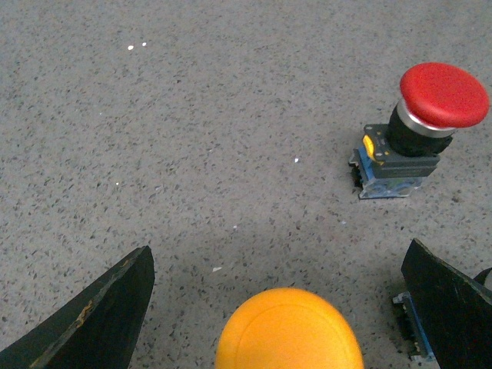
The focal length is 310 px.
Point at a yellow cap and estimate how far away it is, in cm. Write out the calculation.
Pixel: (289, 330)
Edge pixels: (224, 328), (350, 328)
Apparent size = 350 - 224 = 126 px
True size ≈ 3.4 cm
Distance from the camera = focal length × true size / apparent size = 310 × 3.4 / 126 = 8.4 cm
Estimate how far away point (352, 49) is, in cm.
27.0
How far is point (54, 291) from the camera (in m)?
0.151
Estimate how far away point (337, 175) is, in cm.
19.7
